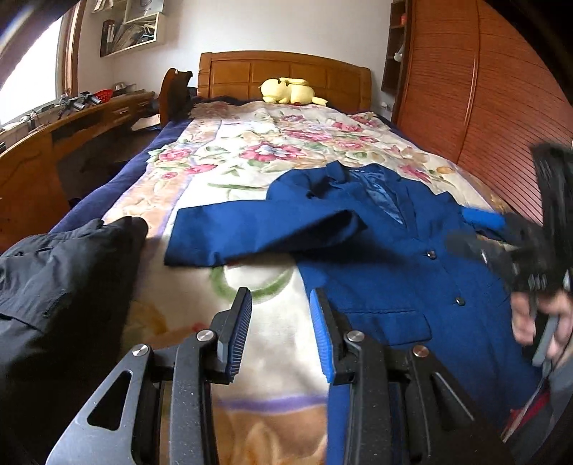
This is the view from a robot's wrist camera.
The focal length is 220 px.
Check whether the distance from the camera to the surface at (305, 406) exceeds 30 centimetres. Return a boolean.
False
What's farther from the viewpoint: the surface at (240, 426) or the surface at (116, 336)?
surface at (116, 336)
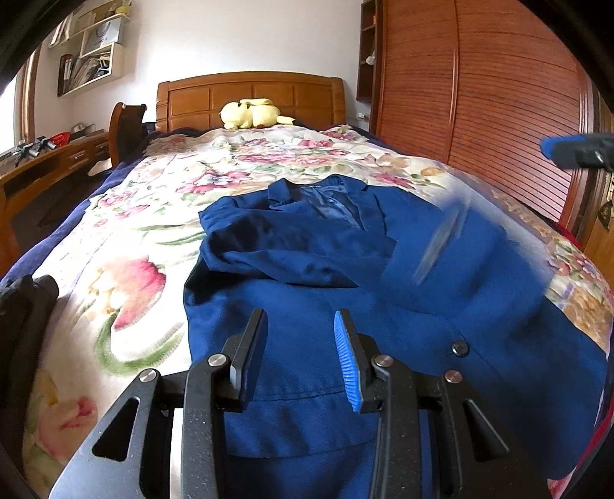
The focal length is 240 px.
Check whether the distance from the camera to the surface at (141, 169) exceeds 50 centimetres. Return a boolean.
True
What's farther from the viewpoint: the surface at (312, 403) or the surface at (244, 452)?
surface at (312, 403)
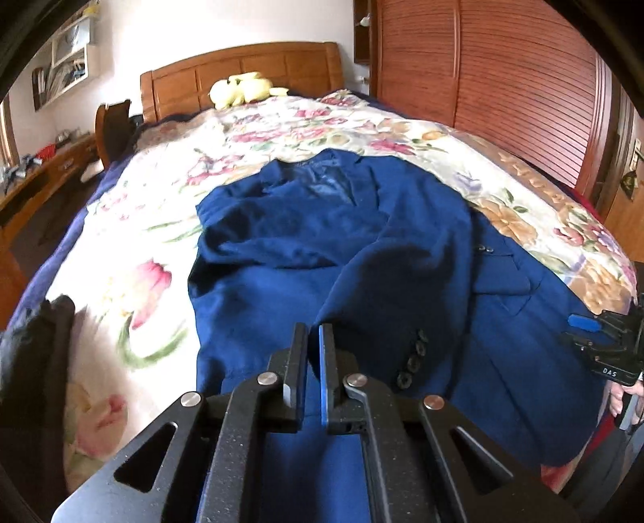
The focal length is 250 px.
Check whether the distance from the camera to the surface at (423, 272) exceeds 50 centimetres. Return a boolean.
False
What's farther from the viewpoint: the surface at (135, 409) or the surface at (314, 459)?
surface at (135, 409)
